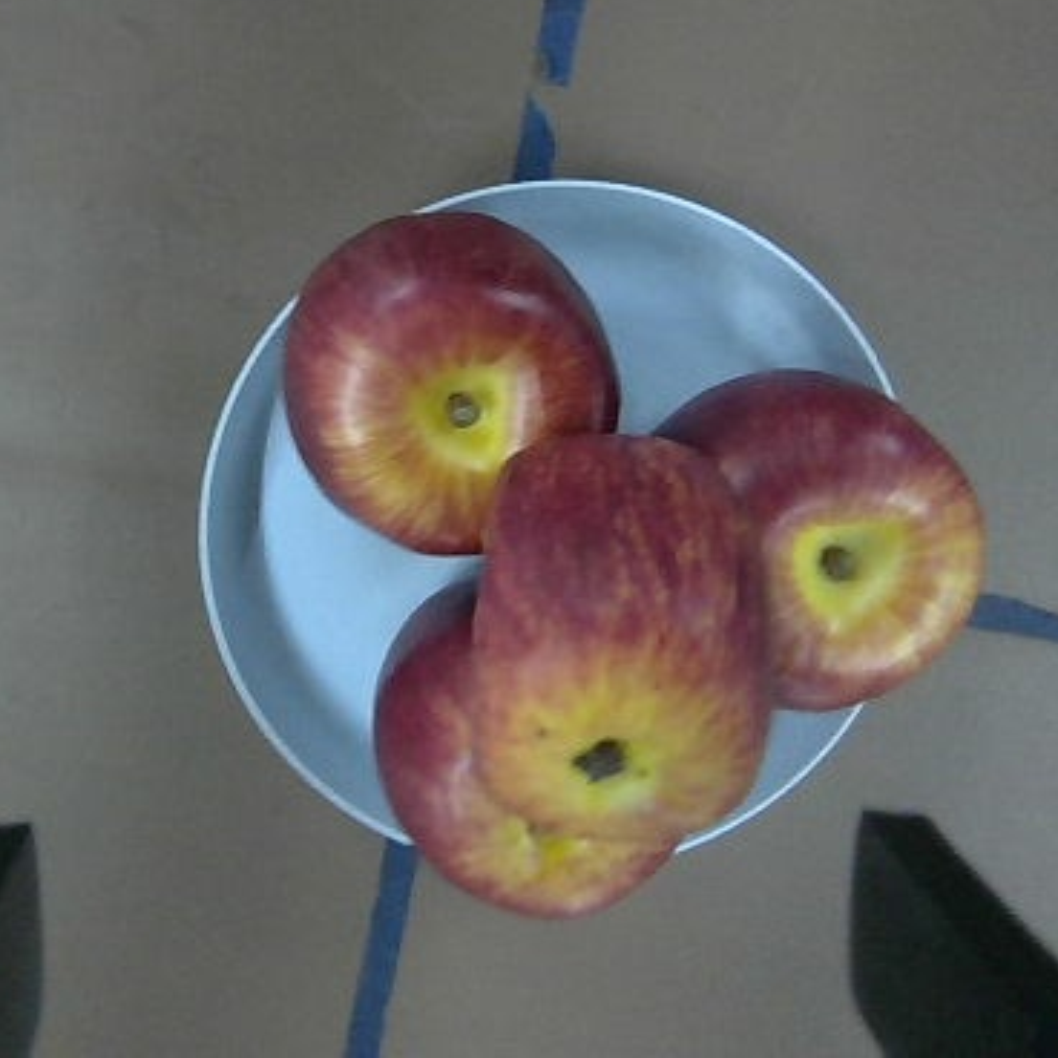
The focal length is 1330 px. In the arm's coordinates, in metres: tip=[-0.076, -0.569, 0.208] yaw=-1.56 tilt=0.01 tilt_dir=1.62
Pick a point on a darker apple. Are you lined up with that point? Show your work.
Darker apple: pixel (625, 711)
Going straight down, the gripper lands at: (394, 519)
Error right in the image ≈ 0.035 m
Error up in the image ≈ -0.006 m
Image right, in the arm's axes = (cos(yaw), sin(yaw)) = (cos(-1.56), sin(-1.56)) = (0.011, -1.000)
Image up, in the arm's axes = (-sin(yaw), cos(yaw)) = (1.000, 0.011)
Move = error right · image right + error up · image up = 0.035 · (0.011, -1.000) + (-0.006) · (1.000, 0.011) = (-0.006, -0.035) m
Goal = tip + move = (-0.076, -0.569) + (-0.006, -0.035) = (-0.082, -0.604) m
Distance to move = √((-0.006)² + (-0.035)²) = 0.036 m
Lined up (within 0.02 m)? 0.036 ≥ 0.02, so no
